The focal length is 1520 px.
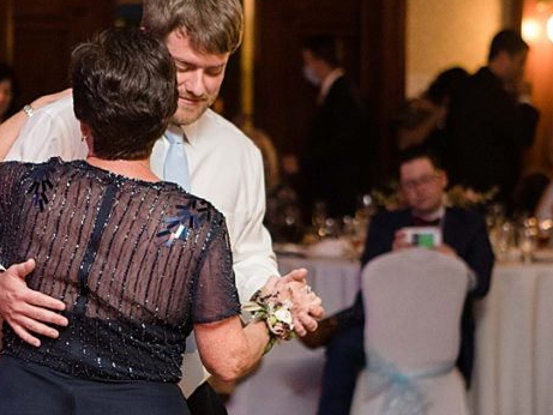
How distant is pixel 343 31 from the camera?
8.54 metres

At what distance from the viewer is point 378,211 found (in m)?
6.39

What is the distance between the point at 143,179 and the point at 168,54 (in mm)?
195

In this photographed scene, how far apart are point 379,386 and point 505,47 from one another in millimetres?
2641

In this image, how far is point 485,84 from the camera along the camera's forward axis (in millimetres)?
7380

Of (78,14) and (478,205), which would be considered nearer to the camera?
(478,205)

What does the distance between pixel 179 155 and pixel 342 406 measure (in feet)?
9.67

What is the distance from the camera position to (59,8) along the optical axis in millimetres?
7709

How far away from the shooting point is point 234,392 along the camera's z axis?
5.76 metres

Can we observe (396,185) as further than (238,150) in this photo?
Yes

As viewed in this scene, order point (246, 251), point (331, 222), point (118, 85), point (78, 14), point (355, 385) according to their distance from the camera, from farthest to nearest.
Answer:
point (78, 14) > point (331, 222) > point (355, 385) > point (246, 251) > point (118, 85)

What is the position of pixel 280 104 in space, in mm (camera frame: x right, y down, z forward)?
(20, -563, 8358)

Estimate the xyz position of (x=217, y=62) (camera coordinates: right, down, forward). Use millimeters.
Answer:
(-98, -241, 2533)

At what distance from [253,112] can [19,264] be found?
6104mm

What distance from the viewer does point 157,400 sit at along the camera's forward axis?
7.76 ft

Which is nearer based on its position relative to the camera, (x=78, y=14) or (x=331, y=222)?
(x=331, y=222)

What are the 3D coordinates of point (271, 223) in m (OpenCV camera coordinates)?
(-0.02, 0.07, 6.54)

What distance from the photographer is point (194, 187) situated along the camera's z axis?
2.68 metres

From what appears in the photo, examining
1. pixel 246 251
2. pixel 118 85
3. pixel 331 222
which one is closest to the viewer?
pixel 118 85

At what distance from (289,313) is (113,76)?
1.48ft

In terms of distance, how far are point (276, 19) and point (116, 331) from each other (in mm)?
6147

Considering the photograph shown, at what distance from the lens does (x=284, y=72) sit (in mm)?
8365

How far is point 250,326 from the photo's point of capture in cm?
237
